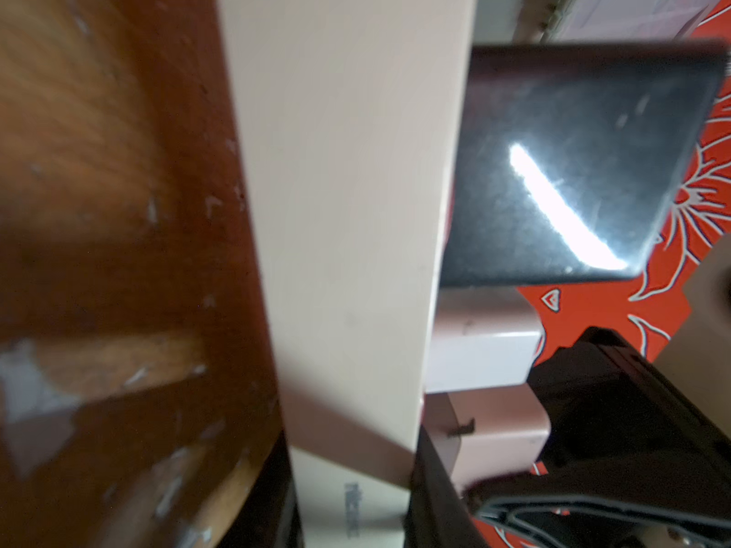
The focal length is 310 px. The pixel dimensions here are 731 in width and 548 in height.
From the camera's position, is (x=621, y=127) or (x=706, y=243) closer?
(x=621, y=127)

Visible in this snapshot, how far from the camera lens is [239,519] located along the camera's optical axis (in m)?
0.061

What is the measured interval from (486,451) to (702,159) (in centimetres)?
79.6

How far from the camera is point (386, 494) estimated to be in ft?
0.243

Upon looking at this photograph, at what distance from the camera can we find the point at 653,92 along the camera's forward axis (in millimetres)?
53

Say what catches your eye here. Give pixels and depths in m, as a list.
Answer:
- pink two-port plug (498,436): 0.109 m

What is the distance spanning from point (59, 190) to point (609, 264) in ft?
0.332

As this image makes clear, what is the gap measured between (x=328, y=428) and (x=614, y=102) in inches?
2.97

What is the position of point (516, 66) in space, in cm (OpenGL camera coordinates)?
(2.4, 3.1, -5.0)

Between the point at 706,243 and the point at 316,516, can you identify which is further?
the point at 706,243

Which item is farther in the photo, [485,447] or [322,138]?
[485,447]

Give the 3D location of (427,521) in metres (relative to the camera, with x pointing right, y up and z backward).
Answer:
(0.013, -0.050, -0.068)

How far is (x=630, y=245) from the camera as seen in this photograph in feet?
0.212

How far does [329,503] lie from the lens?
74mm

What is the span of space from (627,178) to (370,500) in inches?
3.26

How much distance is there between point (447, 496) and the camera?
6.9 cm

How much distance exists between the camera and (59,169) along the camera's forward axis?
0.145 feet

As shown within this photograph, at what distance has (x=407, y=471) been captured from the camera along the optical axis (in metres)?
0.071
